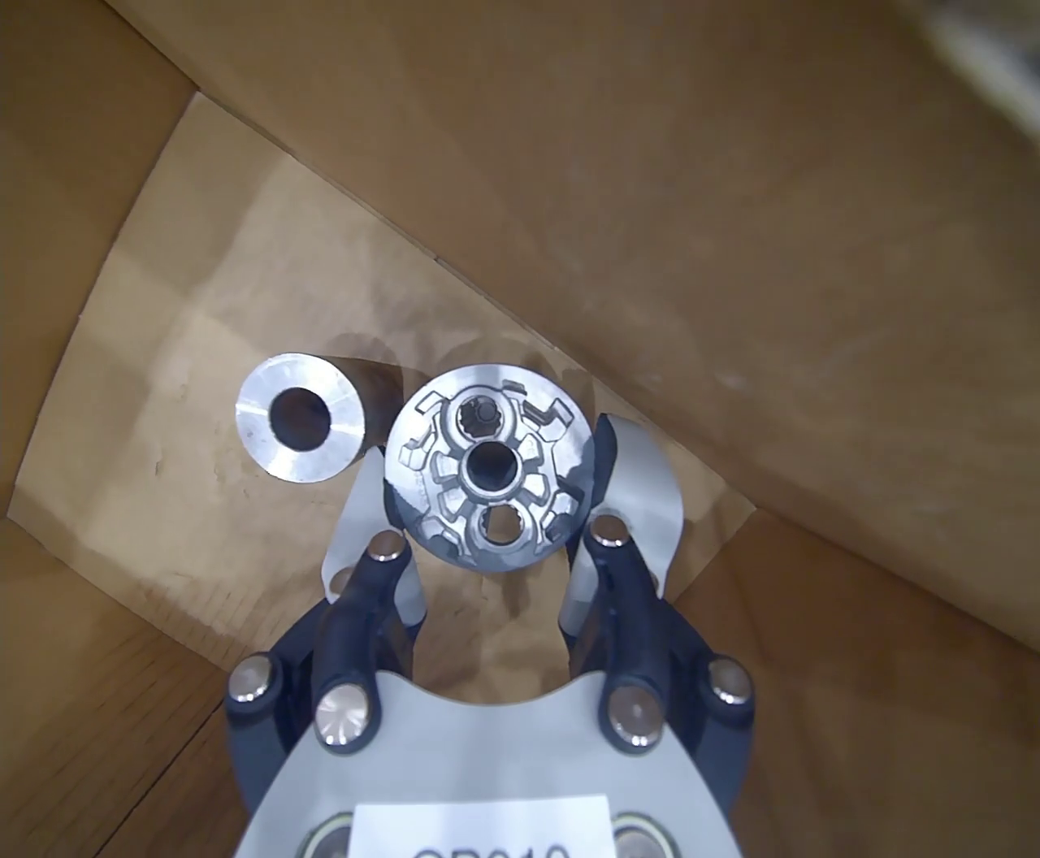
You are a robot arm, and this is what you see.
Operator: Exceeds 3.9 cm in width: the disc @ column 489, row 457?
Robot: Yes.
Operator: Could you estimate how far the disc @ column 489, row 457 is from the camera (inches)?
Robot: Maybe 4.1 in.
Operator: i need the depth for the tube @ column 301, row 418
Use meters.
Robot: Maybe 0.123 m.
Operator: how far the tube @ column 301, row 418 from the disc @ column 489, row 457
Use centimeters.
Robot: roughly 6.4 cm
